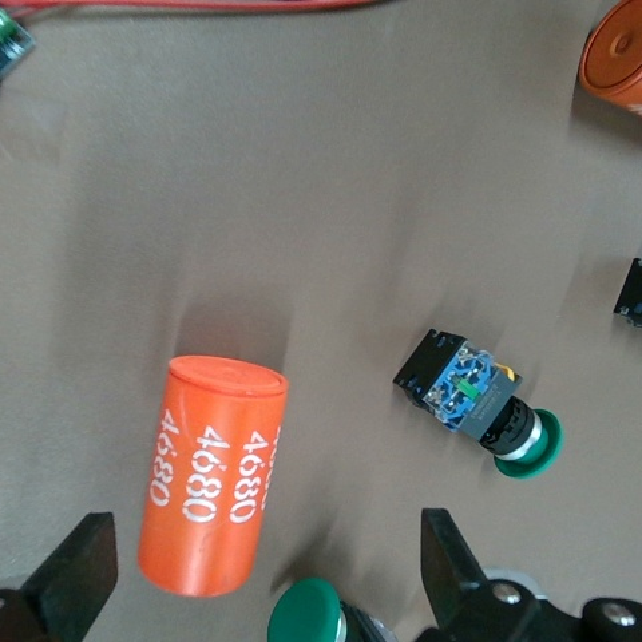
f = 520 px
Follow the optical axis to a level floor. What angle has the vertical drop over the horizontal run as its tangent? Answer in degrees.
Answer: 68°
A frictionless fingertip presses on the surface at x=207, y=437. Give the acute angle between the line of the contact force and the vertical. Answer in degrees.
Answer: 14°
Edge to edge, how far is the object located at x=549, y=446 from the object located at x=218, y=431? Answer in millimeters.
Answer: 124 mm
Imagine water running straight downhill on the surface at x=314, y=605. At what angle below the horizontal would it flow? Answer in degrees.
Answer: 78°
